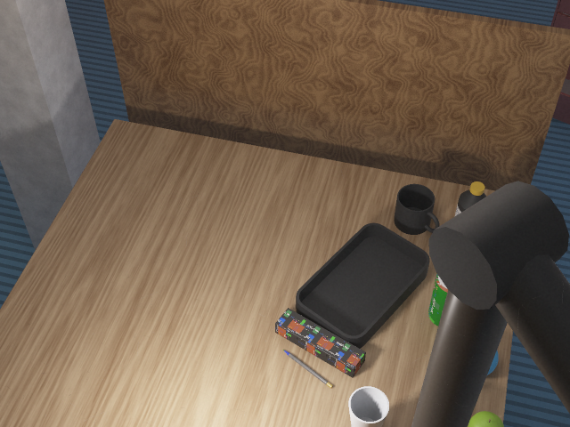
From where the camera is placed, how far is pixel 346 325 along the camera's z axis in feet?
5.65

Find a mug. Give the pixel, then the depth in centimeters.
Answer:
[415,202], 191.9 centimeters

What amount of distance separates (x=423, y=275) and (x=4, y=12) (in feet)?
4.11

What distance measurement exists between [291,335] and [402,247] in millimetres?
343

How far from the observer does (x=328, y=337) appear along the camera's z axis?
1.66 meters

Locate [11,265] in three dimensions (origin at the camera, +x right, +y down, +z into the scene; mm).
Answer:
(-970, 185, 2886)

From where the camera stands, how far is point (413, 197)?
6.263ft

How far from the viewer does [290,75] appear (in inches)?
78.44

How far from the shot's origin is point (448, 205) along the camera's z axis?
76.49 inches

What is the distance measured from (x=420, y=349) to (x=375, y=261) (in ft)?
0.79

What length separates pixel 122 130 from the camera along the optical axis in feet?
6.96

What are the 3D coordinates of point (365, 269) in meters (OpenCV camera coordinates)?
(0.180, 0.126, 1.815)

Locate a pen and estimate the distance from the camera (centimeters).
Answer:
[309, 369], 164.7 centimeters

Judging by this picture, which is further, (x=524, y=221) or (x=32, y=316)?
(x=32, y=316)

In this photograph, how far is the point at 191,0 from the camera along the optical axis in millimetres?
1904

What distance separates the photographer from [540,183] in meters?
3.12

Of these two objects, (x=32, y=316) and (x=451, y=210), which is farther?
(x=451, y=210)

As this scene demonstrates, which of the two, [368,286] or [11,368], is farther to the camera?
[368,286]

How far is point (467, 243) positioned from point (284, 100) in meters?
1.26
